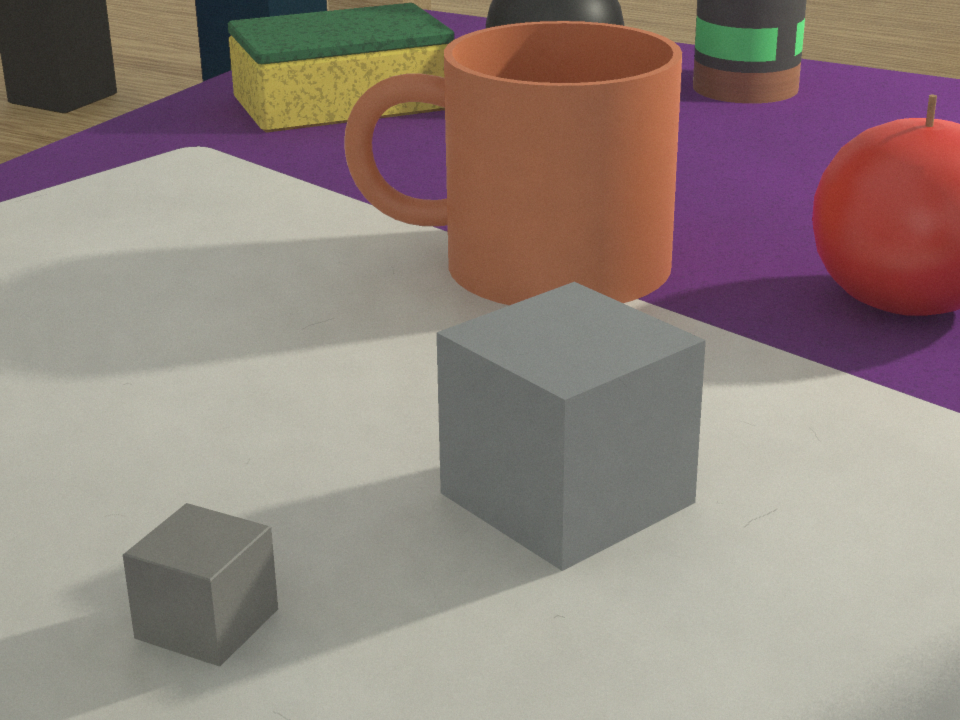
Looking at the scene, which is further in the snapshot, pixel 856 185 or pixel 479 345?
pixel 856 185

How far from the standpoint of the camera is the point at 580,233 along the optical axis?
1.675 ft

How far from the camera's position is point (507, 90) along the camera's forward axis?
493 mm

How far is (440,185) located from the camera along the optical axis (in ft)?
2.09

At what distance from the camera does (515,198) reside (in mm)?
508

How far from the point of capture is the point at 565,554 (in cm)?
38.3

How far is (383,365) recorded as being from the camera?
488 mm

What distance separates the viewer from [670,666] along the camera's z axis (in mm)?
350

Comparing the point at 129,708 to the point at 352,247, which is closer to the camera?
the point at 129,708

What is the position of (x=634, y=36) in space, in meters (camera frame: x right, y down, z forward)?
(0.056, -0.117, 0.548)

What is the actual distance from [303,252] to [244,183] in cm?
8.2

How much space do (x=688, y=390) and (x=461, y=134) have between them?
0.16 meters

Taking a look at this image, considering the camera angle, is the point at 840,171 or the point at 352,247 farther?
the point at 352,247

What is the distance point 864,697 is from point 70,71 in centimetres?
290.5

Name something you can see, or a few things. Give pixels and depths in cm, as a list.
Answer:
- sponge (331,61): 69.5 cm
- mug (544,157): 49.9 cm

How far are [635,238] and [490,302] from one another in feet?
0.18

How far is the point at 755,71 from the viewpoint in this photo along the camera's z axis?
72.5 centimetres

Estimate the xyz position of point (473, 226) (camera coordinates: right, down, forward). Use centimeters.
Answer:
(-0.2, -4.6, 52.5)
